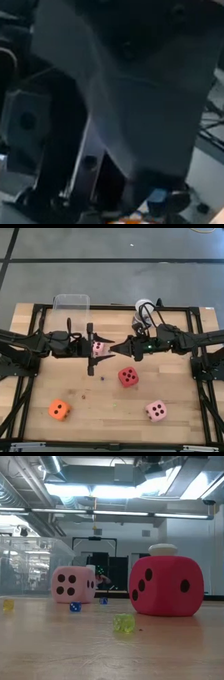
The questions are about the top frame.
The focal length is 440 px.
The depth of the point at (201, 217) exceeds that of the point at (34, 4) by 220 cm.
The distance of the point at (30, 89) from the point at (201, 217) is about 234 cm.
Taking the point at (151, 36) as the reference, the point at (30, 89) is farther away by 4 cm.
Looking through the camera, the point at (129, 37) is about 13 cm away.
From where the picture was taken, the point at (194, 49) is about 13 cm away.
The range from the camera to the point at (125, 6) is 14 cm.
